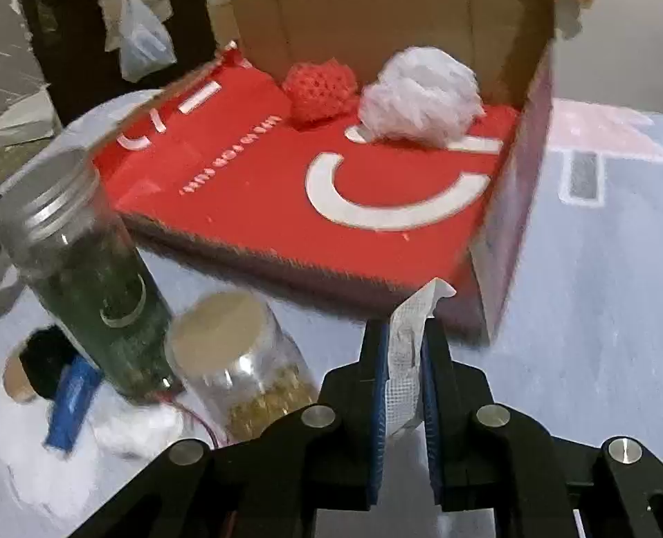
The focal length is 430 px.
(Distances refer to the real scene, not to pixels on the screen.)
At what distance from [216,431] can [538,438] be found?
0.164 m

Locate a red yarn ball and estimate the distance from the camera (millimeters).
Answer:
(322, 92), 361 millimeters

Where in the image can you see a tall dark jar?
(86,267)

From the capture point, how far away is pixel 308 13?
1.257 ft

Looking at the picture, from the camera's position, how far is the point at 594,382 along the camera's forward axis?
16.0 centimetres

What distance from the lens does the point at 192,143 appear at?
40.2 cm

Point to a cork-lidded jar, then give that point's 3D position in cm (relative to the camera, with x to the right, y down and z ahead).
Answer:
[242,370], at (-2.8, 3.1, 12.7)

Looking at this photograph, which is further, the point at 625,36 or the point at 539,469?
the point at 625,36

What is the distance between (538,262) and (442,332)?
13.9cm

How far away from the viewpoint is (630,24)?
0.853 metres

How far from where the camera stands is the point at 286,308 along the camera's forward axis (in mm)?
238

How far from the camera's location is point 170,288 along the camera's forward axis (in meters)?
0.274

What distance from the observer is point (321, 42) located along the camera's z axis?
40.0 centimetres

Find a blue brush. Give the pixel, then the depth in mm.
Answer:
[73, 402], 208 mm

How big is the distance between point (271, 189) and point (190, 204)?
73mm

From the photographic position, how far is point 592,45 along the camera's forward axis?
3.174 ft

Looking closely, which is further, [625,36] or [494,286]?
[625,36]

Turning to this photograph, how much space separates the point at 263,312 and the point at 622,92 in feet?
4.515

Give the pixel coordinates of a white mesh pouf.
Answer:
(425, 97)

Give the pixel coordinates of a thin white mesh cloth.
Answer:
(408, 343)

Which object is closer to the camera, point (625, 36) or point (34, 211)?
point (34, 211)

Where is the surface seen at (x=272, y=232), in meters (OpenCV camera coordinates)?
(-0.040, -0.024, 0.287)

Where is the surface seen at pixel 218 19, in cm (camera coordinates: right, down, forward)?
(-14.0, -27.6, 41.5)
